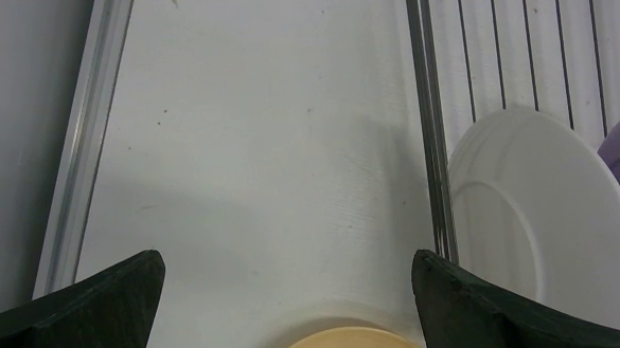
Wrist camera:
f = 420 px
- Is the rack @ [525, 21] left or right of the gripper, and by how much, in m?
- Right 0.219 metres
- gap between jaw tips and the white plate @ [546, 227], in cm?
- About 17.0 centimetres
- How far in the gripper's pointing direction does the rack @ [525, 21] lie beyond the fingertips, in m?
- About 0.304 metres
